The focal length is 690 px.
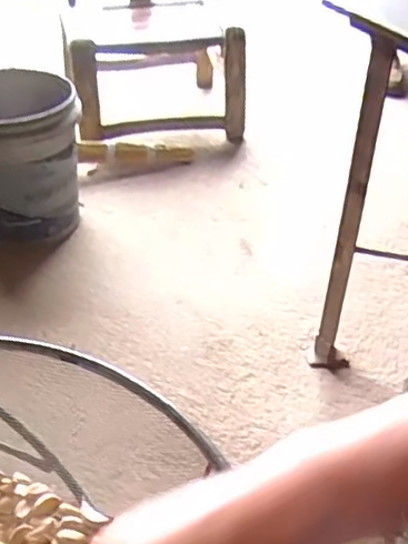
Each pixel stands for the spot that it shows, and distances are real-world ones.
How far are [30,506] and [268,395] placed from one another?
636 mm

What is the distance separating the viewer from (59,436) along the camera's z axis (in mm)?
993

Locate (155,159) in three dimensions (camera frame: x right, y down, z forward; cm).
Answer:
(-11.4, -25.8, 165.7)

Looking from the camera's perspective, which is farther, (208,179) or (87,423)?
(208,179)

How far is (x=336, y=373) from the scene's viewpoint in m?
1.140

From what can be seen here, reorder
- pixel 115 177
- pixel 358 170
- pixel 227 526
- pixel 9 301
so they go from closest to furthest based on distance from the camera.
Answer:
pixel 227 526 < pixel 358 170 < pixel 9 301 < pixel 115 177

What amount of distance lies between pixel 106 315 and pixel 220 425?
314mm

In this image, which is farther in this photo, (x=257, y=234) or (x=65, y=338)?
(x=257, y=234)

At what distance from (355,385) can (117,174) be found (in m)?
0.798

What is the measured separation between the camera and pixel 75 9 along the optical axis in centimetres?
179.0

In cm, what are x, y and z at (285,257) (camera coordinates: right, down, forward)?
(15.4, -2.6, 133.6)

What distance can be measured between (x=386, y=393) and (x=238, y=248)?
45.2cm

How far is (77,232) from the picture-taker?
1.415 meters

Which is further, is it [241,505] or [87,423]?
[87,423]

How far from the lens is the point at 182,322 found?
1.217 metres

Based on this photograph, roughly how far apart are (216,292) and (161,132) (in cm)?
59.5

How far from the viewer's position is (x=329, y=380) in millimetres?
1117

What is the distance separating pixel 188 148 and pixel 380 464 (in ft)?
4.842

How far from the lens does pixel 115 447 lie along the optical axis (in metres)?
0.992

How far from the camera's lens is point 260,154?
1669mm

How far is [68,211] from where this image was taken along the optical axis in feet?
4.571

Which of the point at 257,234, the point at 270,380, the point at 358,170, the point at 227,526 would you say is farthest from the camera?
the point at 257,234

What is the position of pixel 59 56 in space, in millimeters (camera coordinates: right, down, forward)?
(-371, -548, 1856)
